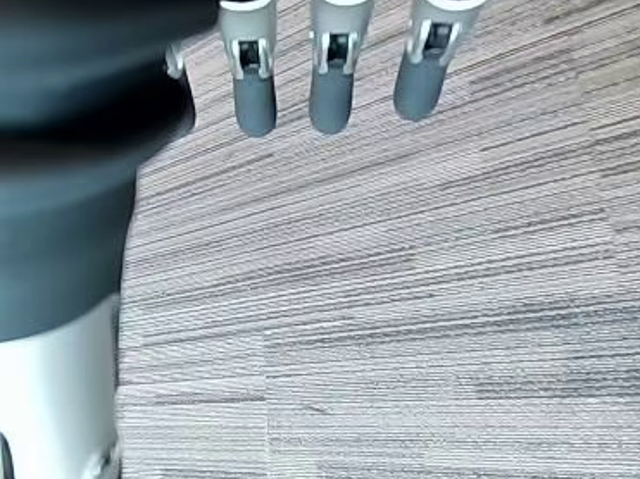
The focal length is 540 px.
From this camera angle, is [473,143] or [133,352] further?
[133,352]

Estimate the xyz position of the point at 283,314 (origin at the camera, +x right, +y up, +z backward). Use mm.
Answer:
(-51, -104, -757)

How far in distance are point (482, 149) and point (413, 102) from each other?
0.53 m

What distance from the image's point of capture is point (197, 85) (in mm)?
923

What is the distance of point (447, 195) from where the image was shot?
687mm

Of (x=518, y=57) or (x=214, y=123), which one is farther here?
(x=214, y=123)

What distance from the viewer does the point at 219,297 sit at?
31.97 inches

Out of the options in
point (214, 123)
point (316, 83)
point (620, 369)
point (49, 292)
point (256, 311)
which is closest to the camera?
point (49, 292)

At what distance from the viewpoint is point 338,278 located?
0.73 meters

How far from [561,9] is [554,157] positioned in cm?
17.1

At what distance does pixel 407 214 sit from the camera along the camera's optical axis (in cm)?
70.2

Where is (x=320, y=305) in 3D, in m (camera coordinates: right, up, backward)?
(-0.001, -0.088, -0.735)

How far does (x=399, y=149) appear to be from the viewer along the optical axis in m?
0.72

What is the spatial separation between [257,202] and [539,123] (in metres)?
0.37

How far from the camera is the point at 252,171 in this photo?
0.82 metres

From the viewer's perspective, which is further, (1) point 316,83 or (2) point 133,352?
(2) point 133,352

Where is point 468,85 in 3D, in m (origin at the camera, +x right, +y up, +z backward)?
(0.175, 0.187, -0.699)

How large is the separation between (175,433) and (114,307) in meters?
0.80

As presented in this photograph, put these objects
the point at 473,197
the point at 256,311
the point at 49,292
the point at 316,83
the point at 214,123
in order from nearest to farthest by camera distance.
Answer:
1. the point at 49,292
2. the point at 316,83
3. the point at 473,197
4. the point at 256,311
5. the point at 214,123

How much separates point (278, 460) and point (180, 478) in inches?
6.90

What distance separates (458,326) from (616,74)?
313 mm

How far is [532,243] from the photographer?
63.7cm

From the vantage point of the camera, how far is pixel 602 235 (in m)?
0.61
